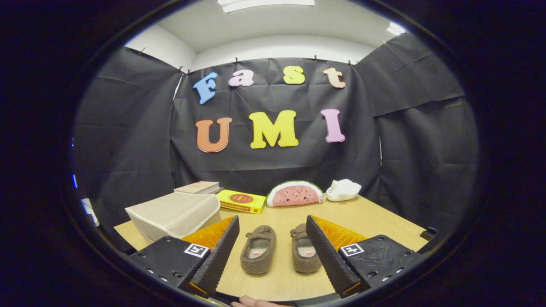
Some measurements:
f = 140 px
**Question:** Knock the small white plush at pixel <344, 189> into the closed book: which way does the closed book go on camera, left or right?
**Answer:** left

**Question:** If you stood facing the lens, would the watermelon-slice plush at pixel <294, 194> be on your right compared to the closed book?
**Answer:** no

